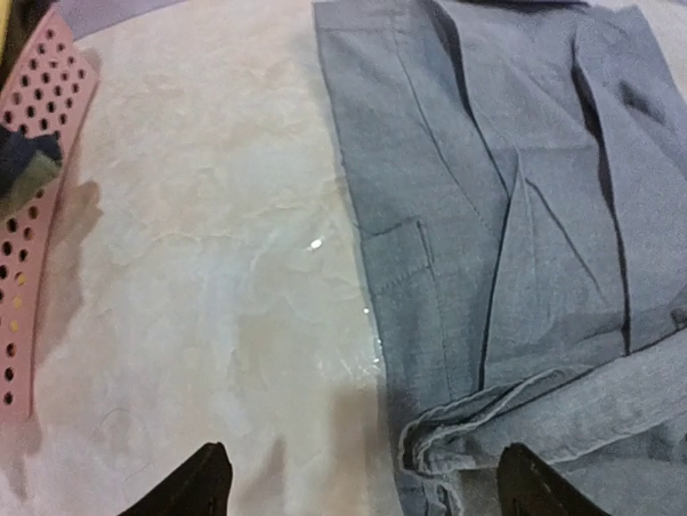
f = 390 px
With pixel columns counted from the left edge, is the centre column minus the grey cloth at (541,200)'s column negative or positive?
Negative
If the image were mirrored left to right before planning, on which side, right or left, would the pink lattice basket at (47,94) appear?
Right
